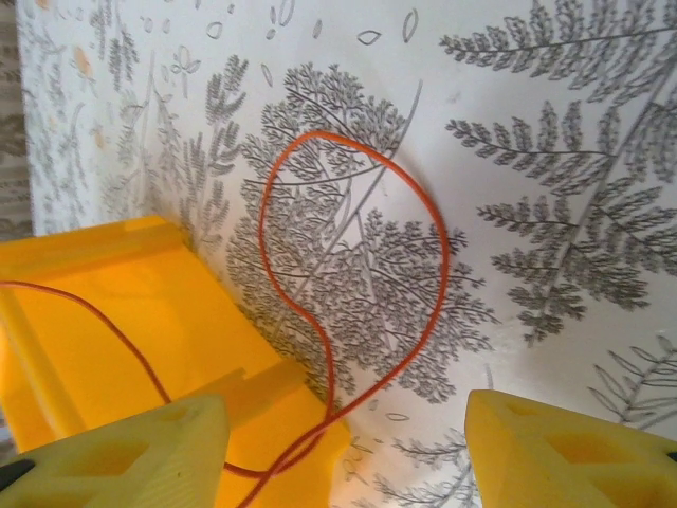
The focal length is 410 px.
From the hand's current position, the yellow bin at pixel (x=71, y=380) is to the left.
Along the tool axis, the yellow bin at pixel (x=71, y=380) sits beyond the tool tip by 2.6 centimeters.
